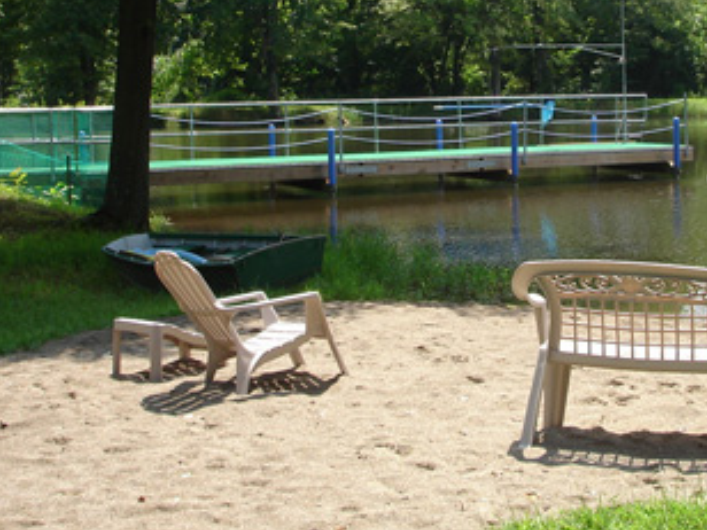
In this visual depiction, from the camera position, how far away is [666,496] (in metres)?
4.35

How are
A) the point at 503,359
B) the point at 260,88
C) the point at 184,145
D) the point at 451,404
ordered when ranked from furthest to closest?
the point at 260,88
the point at 184,145
the point at 503,359
the point at 451,404

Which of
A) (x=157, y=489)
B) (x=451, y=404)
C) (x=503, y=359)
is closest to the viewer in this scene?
(x=157, y=489)

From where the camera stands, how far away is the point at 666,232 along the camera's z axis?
17068 mm

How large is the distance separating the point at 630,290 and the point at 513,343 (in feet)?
8.85

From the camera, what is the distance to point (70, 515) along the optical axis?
452 cm

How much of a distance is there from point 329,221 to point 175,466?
15.3m

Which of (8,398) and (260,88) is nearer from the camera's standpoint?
(8,398)

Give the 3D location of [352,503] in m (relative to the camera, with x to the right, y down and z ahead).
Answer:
(0.00, 0.88, 4.47)

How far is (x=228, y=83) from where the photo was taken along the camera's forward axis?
47.8 meters

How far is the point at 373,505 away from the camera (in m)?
4.43

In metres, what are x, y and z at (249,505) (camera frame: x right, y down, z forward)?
(-0.38, 0.88, 4.50)

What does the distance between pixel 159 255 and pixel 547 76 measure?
47.4 metres

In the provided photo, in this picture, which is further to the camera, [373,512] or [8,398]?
[8,398]

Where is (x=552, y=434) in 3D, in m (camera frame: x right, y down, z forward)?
(0.91, 0.77, 5.41)

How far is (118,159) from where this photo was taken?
1361 centimetres

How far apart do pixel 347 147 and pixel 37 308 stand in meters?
18.7

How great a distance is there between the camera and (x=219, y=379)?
7.06 m

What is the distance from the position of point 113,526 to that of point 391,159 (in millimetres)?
20458

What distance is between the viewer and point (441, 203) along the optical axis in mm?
22901

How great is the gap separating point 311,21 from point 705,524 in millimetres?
37752

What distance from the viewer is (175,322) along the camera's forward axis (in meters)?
8.80

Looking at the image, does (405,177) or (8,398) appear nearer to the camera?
(8,398)
